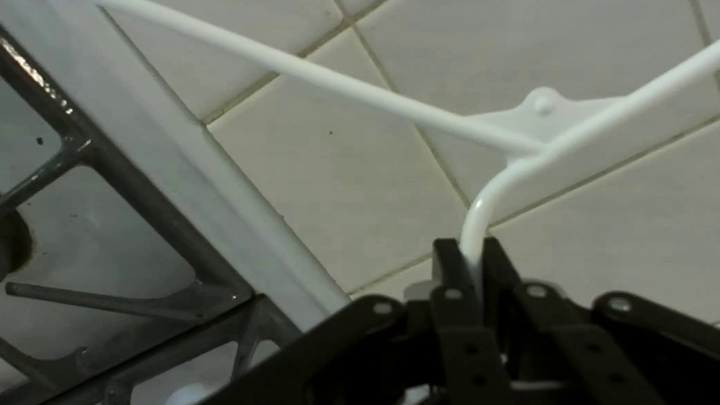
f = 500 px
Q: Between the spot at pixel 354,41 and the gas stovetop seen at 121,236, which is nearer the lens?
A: the spot at pixel 354,41
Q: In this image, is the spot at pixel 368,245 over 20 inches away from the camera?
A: no
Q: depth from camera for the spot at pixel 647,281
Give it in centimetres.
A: 24.4 centimetres
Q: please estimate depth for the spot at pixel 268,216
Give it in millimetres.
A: 251 millimetres
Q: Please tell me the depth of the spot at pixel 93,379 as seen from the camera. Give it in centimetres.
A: 33.1 centimetres
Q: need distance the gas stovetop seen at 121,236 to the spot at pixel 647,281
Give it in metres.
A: 0.283 metres
